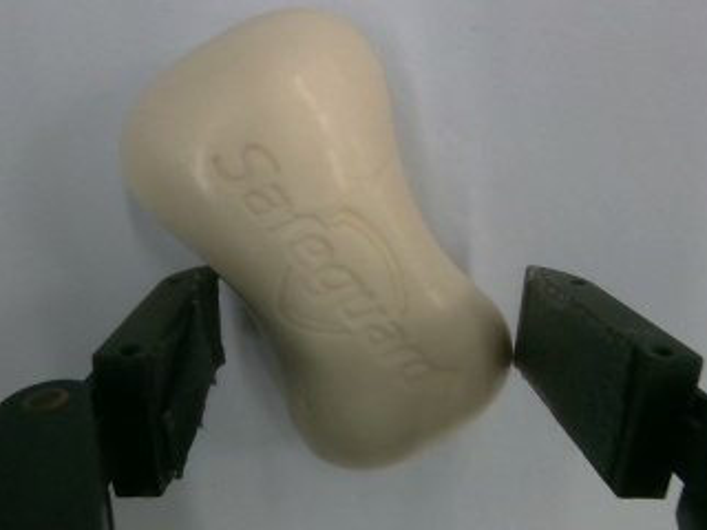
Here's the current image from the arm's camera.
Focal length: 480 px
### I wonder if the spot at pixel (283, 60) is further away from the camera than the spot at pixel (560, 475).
no

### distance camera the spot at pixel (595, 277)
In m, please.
0.135 m

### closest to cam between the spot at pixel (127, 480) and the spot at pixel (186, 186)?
the spot at pixel (127, 480)

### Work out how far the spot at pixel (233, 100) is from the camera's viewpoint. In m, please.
0.087 m

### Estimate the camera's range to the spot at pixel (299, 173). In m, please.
0.090 m

